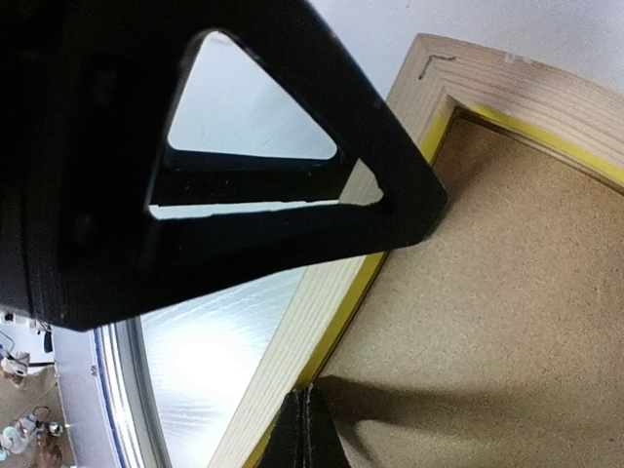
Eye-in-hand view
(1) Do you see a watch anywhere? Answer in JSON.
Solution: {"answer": false}
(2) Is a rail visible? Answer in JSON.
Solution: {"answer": true}
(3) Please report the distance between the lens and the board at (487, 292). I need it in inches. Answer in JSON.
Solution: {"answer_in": 2.6}
